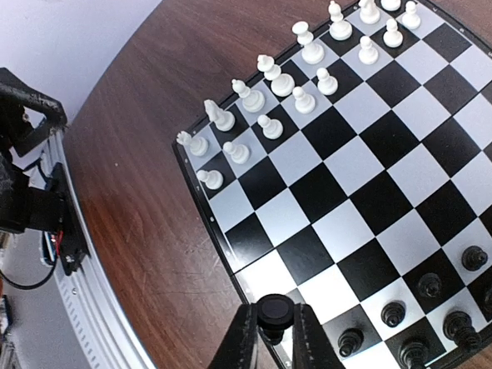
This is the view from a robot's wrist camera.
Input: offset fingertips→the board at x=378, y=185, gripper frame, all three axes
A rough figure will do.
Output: Should be 7 cm to the right, 0 cm up and 10 cm forward.
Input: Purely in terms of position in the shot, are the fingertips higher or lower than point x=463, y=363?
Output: The fingertips are higher in the shot.
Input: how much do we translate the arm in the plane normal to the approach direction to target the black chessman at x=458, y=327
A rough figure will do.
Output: Go 11 cm to the right and 5 cm down.
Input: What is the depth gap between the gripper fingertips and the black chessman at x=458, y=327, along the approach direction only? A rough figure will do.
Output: Looks like 1 cm.
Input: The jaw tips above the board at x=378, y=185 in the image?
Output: No.
